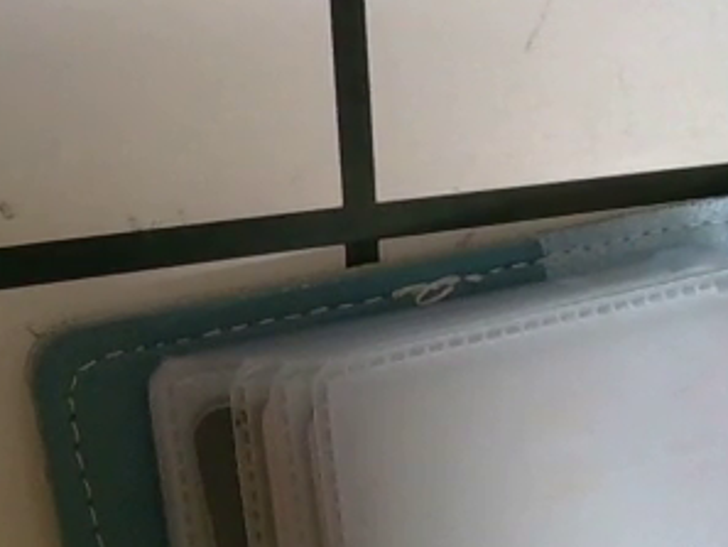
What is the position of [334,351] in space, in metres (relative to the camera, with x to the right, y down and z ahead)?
(-0.003, 0.007, 0.091)

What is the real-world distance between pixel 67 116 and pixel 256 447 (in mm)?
36

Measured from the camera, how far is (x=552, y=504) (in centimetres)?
9.9

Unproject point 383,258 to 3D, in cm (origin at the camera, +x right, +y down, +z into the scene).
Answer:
(0.2, -0.1, 10.7)

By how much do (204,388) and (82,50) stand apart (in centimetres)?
3.4

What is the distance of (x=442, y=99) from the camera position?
0.108 metres

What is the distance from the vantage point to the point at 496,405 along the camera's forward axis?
0.096 meters

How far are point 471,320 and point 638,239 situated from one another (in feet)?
0.107

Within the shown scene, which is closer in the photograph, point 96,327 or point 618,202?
point 96,327

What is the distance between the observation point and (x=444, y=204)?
110 mm

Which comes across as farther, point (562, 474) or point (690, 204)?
point (690, 204)

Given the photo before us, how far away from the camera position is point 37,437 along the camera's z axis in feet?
0.303

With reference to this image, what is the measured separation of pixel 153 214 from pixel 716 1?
0.074m

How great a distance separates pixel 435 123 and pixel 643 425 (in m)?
0.039

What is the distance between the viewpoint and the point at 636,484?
0.336ft

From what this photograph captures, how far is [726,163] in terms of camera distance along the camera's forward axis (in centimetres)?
12.8

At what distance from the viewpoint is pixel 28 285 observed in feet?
0.297

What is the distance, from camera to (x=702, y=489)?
0.346 feet

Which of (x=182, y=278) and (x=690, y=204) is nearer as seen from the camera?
(x=182, y=278)

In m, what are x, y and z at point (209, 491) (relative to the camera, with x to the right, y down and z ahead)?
(-0.015, 0.021, 0.093)
